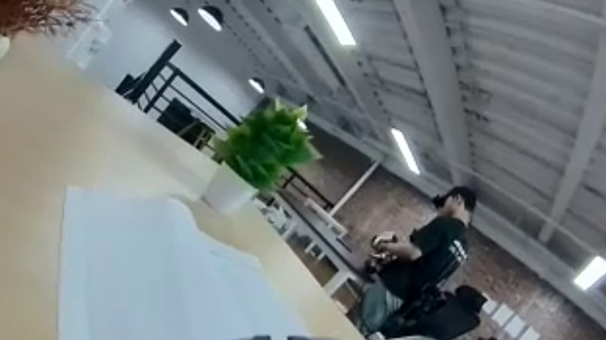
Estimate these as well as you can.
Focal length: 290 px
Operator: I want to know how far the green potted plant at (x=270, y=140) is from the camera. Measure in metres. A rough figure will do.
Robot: 0.59 m
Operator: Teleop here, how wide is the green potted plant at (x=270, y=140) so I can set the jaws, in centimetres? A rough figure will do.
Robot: 16 cm
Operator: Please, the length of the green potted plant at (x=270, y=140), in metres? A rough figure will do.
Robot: 0.27 m
